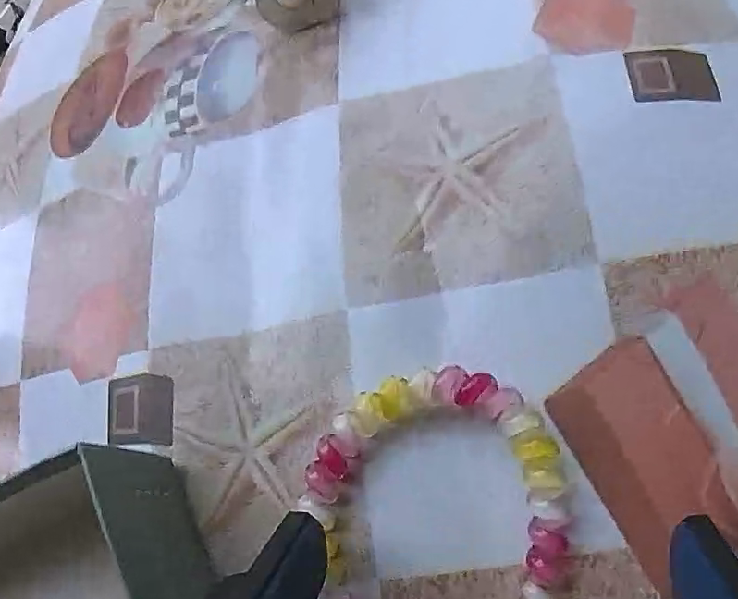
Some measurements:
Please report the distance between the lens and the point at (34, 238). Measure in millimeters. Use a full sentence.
The point at (34, 238) is at a depth of 193 mm.
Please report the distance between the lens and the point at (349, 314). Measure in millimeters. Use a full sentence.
Seen from the camera, the point at (349, 314) lies at a depth of 143 mm.
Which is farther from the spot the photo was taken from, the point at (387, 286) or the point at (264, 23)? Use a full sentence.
In terms of distance to the camera, between the point at (387, 286) and the point at (264, 23) the larger belongs to the point at (264, 23).
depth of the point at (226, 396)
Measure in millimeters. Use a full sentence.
The camera sees the point at (226, 396) at a depth of 148 mm.
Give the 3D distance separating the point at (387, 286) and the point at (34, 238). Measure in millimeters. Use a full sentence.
The straight-line distance between the point at (387, 286) and the point at (34, 238) is 146 mm.
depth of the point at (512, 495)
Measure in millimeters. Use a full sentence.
The depth of the point at (512, 495) is 118 mm.
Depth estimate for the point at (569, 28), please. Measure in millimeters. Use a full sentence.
The camera sees the point at (569, 28) at a depth of 152 mm.
